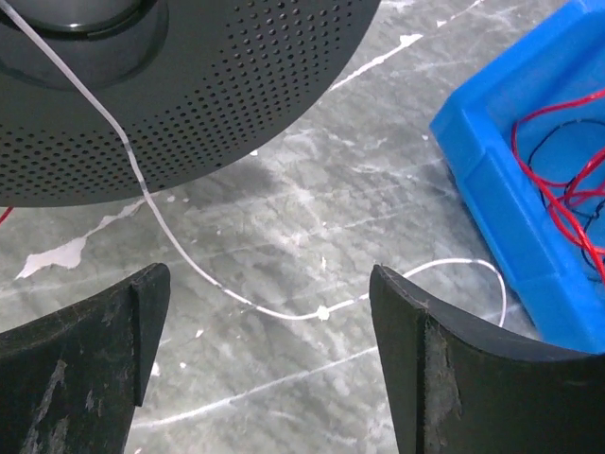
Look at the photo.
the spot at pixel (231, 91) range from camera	14.5 cm
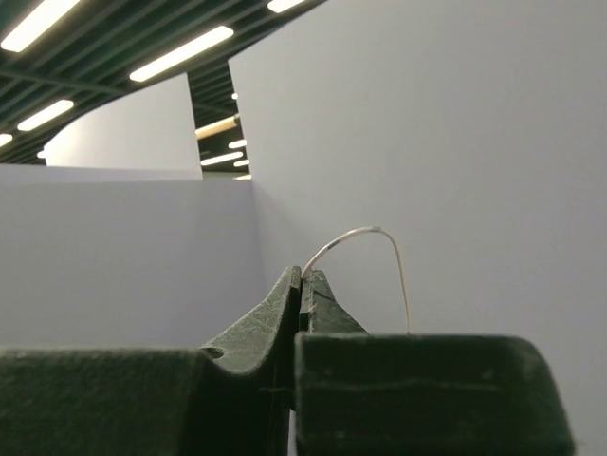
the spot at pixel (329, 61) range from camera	85.3 cm
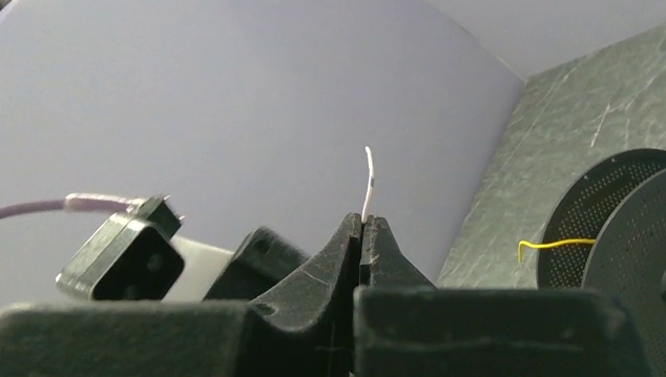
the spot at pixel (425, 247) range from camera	91.4 cm
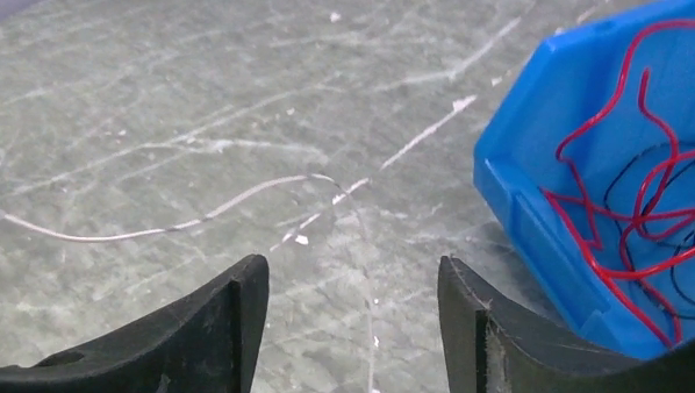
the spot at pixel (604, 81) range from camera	25.9 cm
